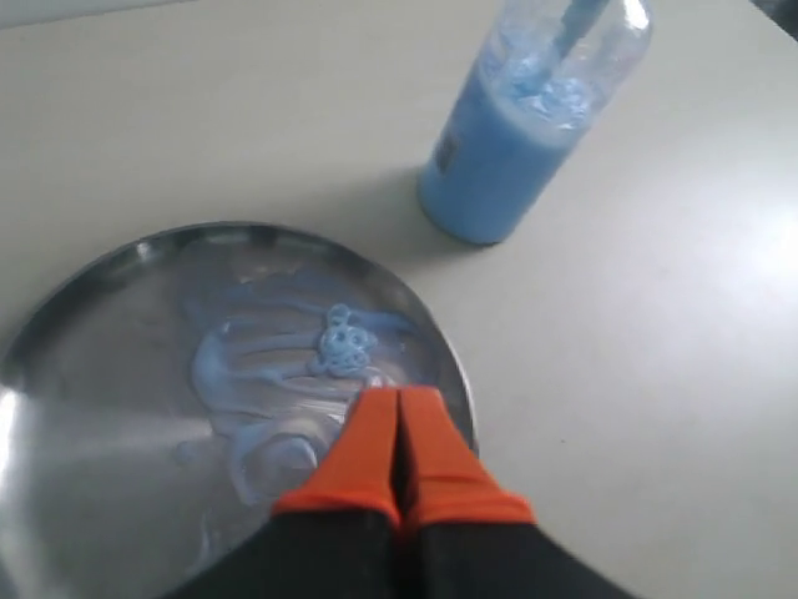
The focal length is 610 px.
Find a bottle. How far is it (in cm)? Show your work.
Pixel: (552, 61)
Opposite edges: (474, 63), (578, 140)
Apparent size = sqrt((578 - 474)**2 + (140 - 63)**2) = 129 px
Physical size ~ 7.7 cm
Distance from the camera = focal length * physical size / apparent size = 610 * 7.7 / 129 = 36.4 cm
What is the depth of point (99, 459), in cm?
31.3
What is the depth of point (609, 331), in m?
0.441
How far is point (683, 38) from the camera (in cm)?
69.3
